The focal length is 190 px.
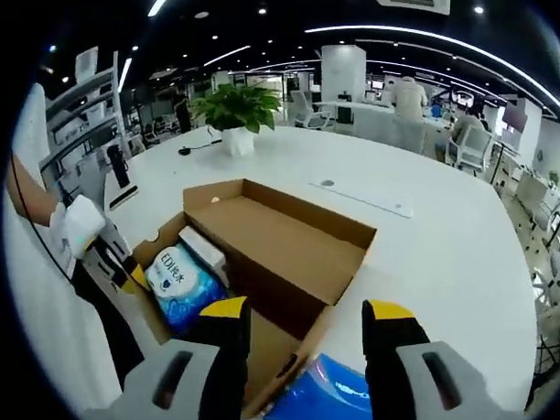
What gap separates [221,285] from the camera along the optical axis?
27.6 centimetres

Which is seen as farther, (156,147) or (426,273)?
(156,147)

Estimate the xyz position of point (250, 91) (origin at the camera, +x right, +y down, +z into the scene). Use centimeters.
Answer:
(-12.7, -46.7, 66.2)

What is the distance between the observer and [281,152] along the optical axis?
0.799 m

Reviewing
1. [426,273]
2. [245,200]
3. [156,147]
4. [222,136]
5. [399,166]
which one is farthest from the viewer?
[156,147]

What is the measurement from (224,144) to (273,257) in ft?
2.326

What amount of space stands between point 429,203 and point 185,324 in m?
0.625

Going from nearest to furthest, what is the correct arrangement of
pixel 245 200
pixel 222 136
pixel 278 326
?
pixel 278 326 < pixel 245 200 < pixel 222 136

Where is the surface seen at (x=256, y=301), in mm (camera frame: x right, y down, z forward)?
(-37, 138, 270)

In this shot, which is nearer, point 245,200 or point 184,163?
point 245,200

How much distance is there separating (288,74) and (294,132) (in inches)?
211.47

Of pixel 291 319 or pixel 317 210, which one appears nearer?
pixel 291 319

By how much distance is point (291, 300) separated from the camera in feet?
0.704

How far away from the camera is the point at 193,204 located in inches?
13.51

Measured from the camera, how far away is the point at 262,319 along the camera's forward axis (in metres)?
0.246

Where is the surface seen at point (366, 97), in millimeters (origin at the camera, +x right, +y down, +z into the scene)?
(2306, -3160, 4332)

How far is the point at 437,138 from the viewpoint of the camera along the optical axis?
183.5cm

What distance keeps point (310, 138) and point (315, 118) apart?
187.1cm

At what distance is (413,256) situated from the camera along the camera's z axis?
30.3 centimetres

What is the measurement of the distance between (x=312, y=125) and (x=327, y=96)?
2797 millimetres

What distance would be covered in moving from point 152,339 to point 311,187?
521mm

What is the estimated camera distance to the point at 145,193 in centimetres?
63.3

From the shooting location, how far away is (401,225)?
0.378 metres
